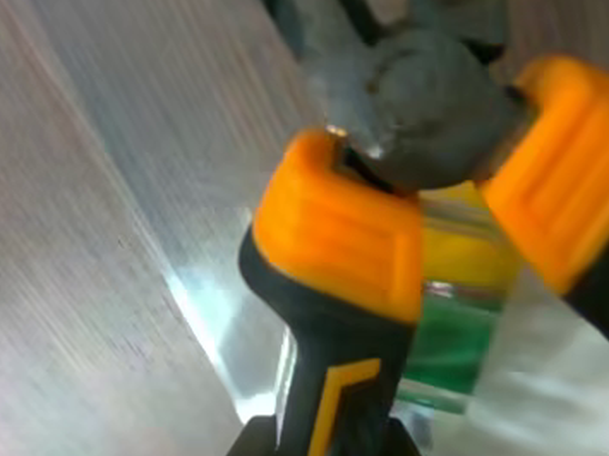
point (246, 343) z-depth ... 16 centimeters
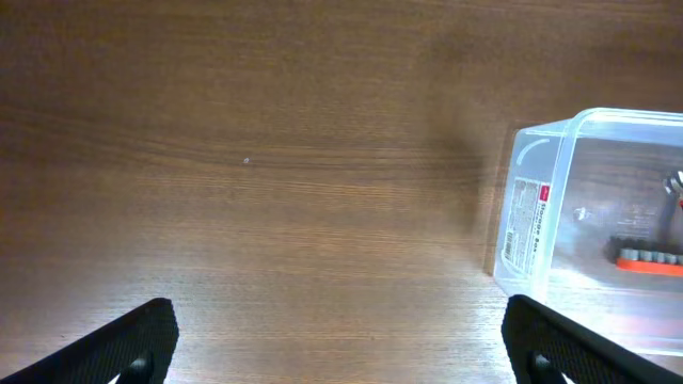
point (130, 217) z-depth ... 34 centimeters
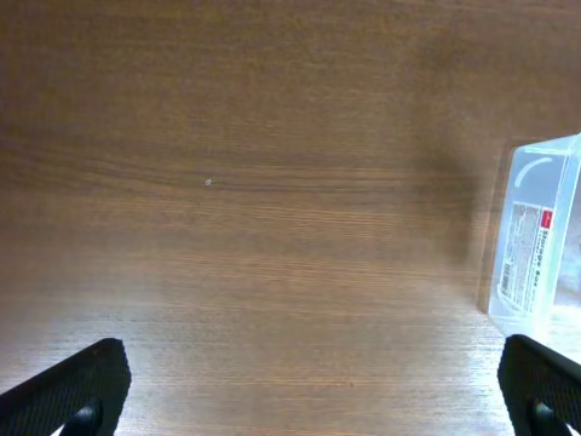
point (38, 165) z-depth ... 36 centimeters
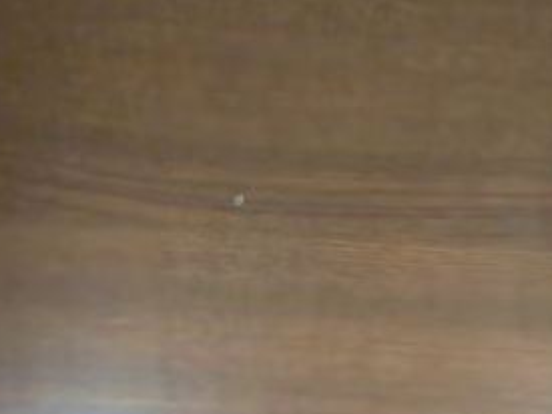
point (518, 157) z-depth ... 33 centimeters
